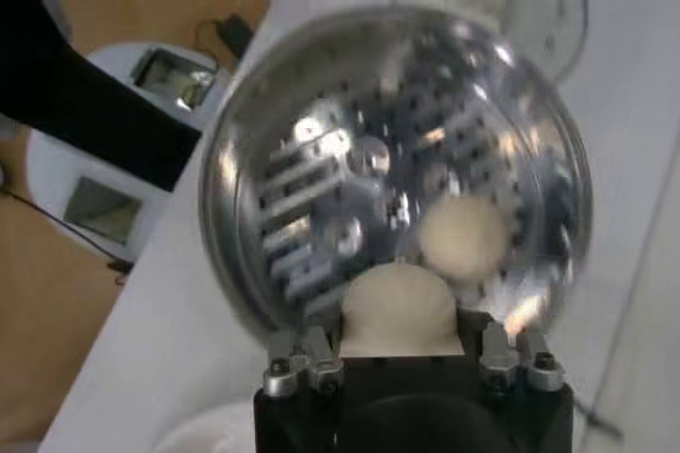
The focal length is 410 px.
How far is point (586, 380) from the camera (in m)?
0.509
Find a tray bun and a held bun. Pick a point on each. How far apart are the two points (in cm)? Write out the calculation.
Tray bun: pixel (463, 235), depth ≈ 33.1 cm
Held bun: pixel (399, 308), depth ≈ 22.7 cm
Offset in the image plane ≈ 6.8 cm
Depth offset = 33.1 - 22.7 = 10.4 cm
Straight-line distance = sqrt(offset in the image plane^2 + depth offset^2) = sqrt(6.8^2 + 10.4^2) = 12.4 cm
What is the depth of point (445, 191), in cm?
37.6
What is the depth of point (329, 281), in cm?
36.0
